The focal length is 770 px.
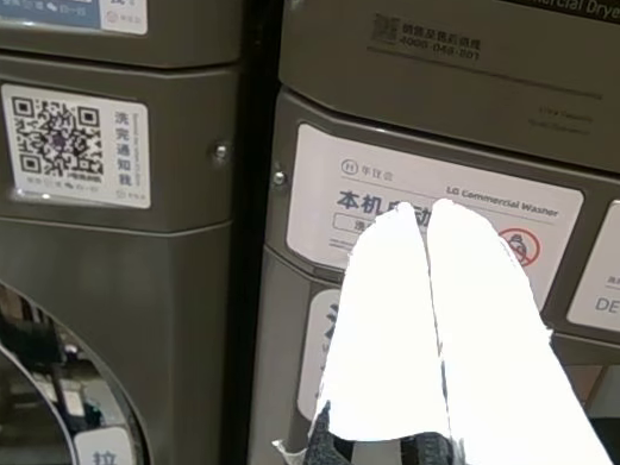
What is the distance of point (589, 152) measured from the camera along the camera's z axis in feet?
1.552

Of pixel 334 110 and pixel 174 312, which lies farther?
pixel 174 312

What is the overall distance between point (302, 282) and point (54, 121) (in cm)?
21.0

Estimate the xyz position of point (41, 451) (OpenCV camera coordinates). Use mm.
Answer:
(-264, 217, 780)

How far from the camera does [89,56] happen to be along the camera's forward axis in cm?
52.2

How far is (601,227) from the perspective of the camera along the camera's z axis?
1.644ft

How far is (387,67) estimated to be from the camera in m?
0.474

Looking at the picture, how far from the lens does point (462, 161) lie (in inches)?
19.56

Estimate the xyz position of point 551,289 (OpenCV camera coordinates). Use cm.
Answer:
(17.1, 4.0, 53.6)

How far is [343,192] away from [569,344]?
7.99 inches

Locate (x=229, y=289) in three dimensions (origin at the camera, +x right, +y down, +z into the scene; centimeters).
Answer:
(-6.7, 4.9, 66.9)

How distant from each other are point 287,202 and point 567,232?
0.196 meters

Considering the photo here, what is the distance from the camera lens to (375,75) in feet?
1.571

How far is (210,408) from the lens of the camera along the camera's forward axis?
0.747m

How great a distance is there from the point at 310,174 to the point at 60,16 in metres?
0.188

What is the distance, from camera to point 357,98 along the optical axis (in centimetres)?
49.0

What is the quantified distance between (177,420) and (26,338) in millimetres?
156

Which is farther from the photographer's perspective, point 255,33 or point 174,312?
point 174,312

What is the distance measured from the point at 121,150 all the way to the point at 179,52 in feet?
0.289

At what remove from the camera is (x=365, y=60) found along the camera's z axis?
0.475 metres
